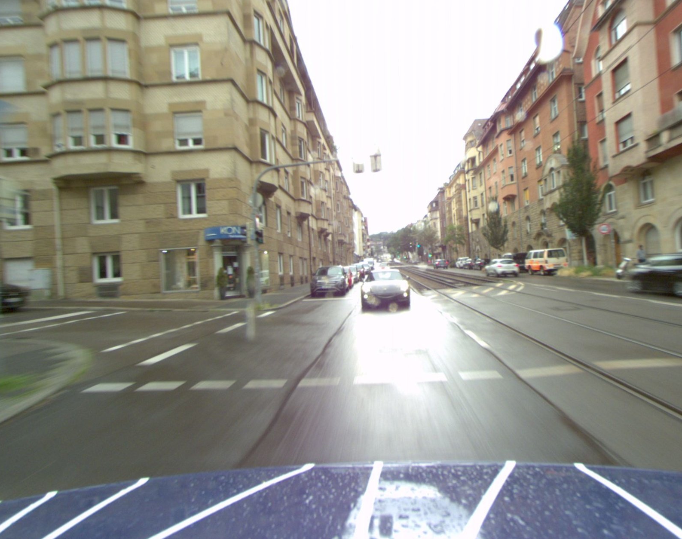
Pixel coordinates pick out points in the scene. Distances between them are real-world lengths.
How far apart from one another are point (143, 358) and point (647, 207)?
89.4 ft

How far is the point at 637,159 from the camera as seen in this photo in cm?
2144

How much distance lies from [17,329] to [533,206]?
4179cm

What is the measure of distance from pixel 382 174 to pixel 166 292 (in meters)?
11.8

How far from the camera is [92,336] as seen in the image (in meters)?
10.7

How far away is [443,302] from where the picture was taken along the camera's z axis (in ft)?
50.1

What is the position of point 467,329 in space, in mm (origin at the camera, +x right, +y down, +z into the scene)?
(3127, 1468, 9266)

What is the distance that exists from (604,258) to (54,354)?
31.6 m

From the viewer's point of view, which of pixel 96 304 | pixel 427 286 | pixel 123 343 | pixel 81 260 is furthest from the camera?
pixel 427 286

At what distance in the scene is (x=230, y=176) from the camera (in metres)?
18.8

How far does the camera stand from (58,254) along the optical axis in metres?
19.6

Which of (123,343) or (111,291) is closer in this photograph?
(123,343)

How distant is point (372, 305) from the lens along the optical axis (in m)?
13.3

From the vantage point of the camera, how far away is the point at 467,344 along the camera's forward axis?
7.71m

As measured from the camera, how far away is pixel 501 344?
7.40 m

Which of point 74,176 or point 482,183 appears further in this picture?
point 482,183

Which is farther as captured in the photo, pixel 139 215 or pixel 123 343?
pixel 139 215

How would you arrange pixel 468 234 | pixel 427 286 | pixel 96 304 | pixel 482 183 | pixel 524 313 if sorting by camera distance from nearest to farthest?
pixel 524 313 → pixel 96 304 → pixel 427 286 → pixel 482 183 → pixel 468 234

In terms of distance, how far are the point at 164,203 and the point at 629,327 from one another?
18766 mm

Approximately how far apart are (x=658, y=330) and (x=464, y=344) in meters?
4.02

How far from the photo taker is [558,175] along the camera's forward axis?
3249 cm

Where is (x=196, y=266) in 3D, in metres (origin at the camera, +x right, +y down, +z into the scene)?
(-6.76, -0.14, 19.47)

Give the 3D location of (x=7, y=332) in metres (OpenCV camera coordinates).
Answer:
(-9.08, 1.73, 11.81)
